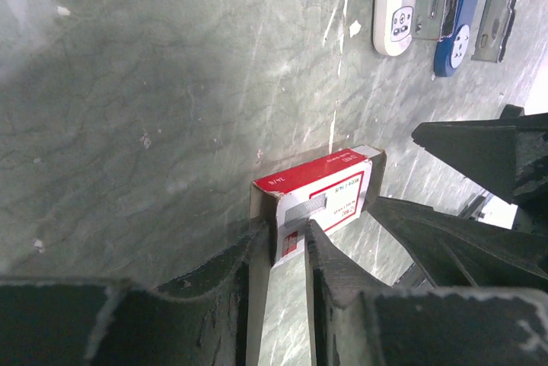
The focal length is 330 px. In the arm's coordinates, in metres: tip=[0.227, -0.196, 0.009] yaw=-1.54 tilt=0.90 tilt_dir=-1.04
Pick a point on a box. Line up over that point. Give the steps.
Box: at (320, 191)
Where the gripper would land: (286, 223)
Error right in the picture ≈ 0.015 m
Error up in the picture ≈ 0.013 m
Picture right, in the arm's axes = (cos(yaw), sin(yaw)) = (cos(-1.54), sin(-1.54)) = (0.031, -1.000)
Picture up, in the arm's axes = (-sin(yaw), cos(yaw)) = (1.000, 0.031)
Move = error right * picture right + error up * picture up = 0.015 * (0.031, -1.000) + 0.013 * (1.000, 0.031) = (0.013, -0.015) m
Goal = tip + move = (0.227, -0.196) + (0.013, -0.015) = (0.240, -0.211) m
Length of the move = sqrt(0.013^2 + (-0.015)^2) = 0.01985 m
Lined up already (within 0.02 m)? 0.01985 < 0.02, so yes
